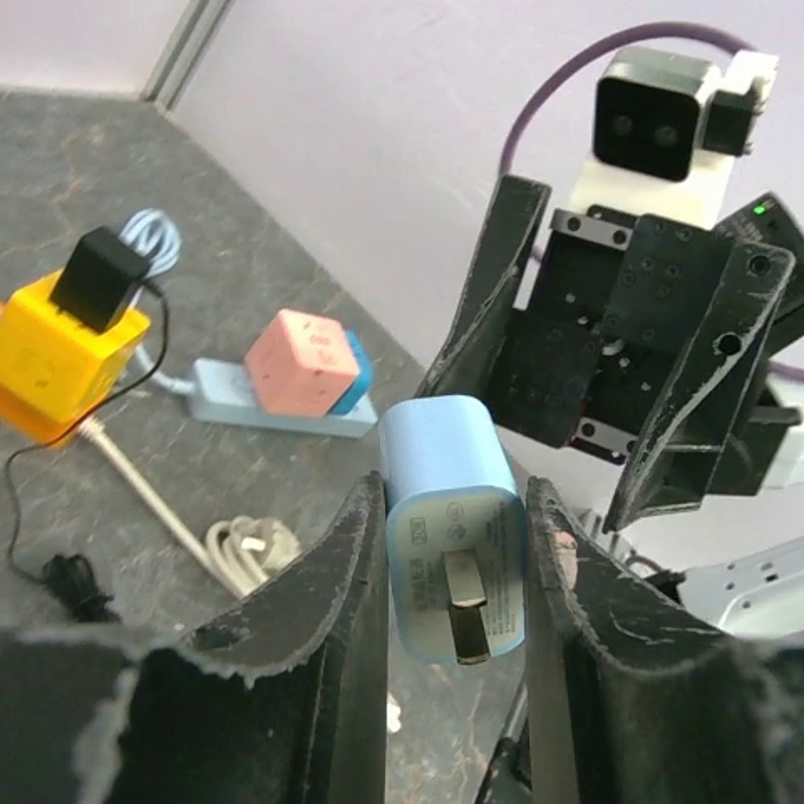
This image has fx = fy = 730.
Between the pink cube at pixel (x=304, y=367) and the yellow cube at pixel (x=57, y=360), which would min() with key set to pixel x return, the pink cube at pixel (x=304, y=367) or the yellow cube at pixel (x=57, y=360)?
Answer: The yellow cube.
Measured horizontally, which side edge of the photo is a shorter distance from the yellow cube at pixel (x=57, y=360): right or left?
Answer: Left.
